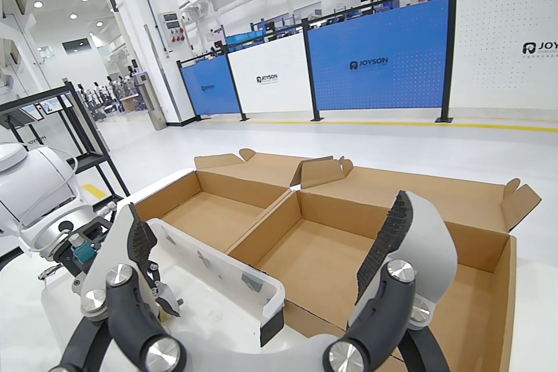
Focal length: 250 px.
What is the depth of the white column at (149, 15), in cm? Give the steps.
True size ≈ 85.5 cm
Edge pixels: (123, 24), (178, 7)
Size in the image = √((178 - 123)² + (24 - 7)²) = 58 px
Distance from the camera = focal length · true size / size in the image = 250 · 85.5 / 58 = 368.5 cm
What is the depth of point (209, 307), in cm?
38.0
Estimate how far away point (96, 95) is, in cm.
486.4
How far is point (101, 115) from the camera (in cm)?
481.0
